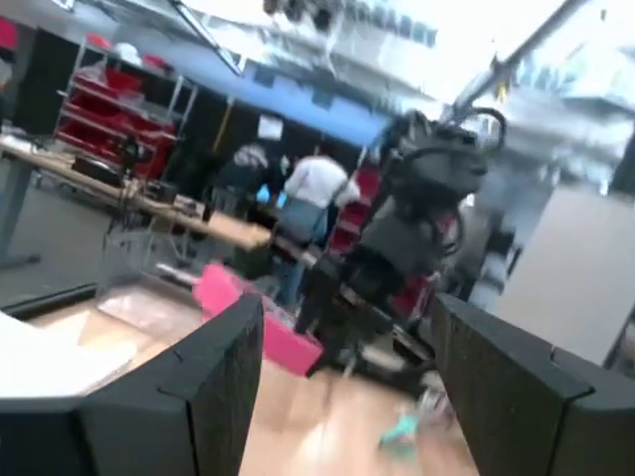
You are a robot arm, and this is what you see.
Is the point at x=177, y=29 in front of the point at x=465, y=410, as seen from the camera?
no
Which of the point at x=160, y=212 and the point at x=341, y=269 is at the front, depth-wise?
the point at x=341, y=269
Need depth of the point at x=388, y=311 from the camera. I need it in meters.
0.4 metres
